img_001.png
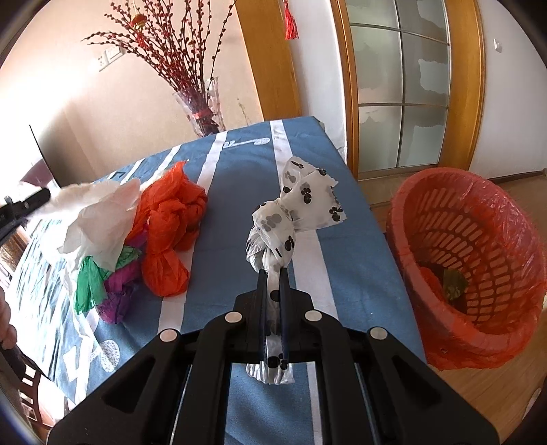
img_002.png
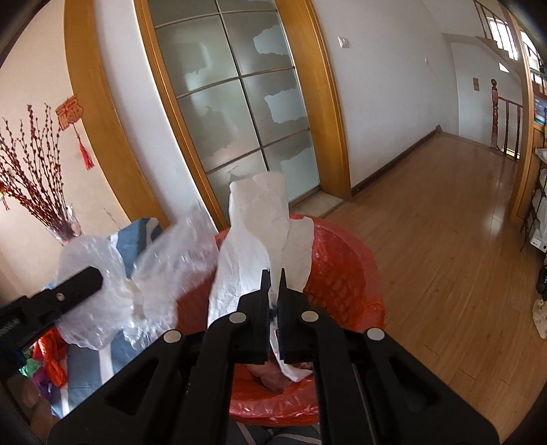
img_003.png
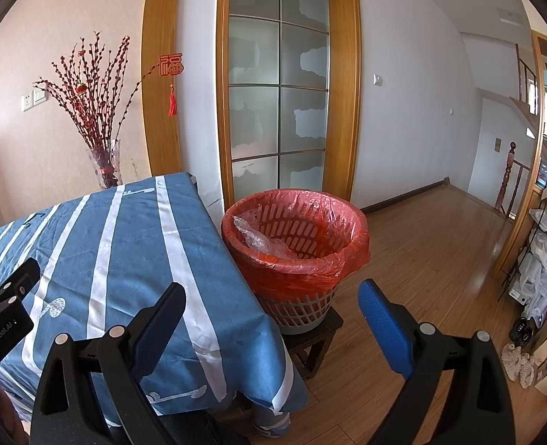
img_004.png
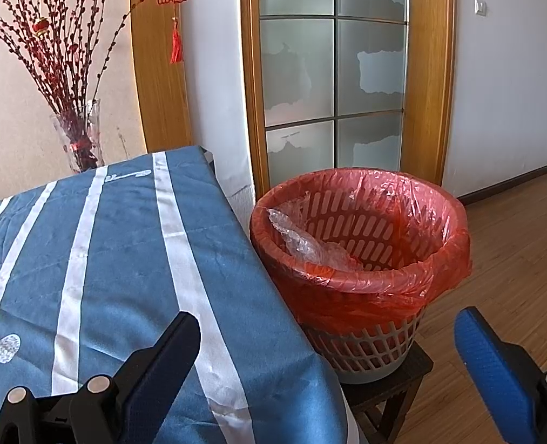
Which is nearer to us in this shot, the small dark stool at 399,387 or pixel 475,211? the small dark stool at 399,387
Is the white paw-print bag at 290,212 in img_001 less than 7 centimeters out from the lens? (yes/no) no
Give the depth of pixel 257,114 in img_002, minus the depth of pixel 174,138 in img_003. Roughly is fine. 32 centimeters
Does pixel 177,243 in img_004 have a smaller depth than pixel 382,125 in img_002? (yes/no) yes
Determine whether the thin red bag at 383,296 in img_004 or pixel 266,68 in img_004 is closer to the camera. the thin red bag at 383,296 in img_004
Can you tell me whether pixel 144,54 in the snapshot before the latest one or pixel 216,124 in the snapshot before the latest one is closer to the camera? pixel 144,54 in the snapshot before the latest one
